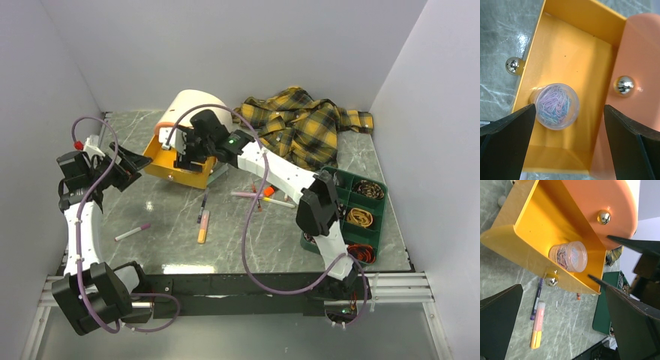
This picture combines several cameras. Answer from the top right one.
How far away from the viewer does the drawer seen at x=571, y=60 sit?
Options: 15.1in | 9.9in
9.9in
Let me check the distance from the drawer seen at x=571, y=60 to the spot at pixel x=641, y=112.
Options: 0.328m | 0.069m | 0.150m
0.150m
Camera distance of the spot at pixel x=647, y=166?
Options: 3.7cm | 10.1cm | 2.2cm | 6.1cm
6.1cm
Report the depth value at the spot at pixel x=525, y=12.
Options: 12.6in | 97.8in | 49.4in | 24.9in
12.6in
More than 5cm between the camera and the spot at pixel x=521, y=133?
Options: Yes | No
Yes
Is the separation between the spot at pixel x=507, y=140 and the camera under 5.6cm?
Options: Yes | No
No
